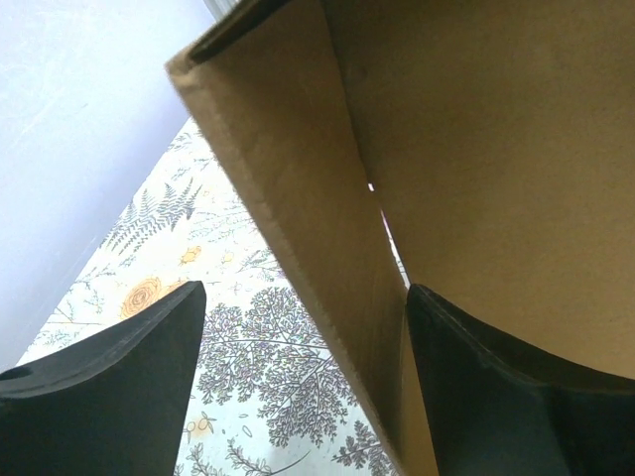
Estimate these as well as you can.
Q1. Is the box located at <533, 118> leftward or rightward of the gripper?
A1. right

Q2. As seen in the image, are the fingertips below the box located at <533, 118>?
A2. yes

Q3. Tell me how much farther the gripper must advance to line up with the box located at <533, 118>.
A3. 2.8 centimeters

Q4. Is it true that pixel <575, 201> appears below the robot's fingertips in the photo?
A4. no

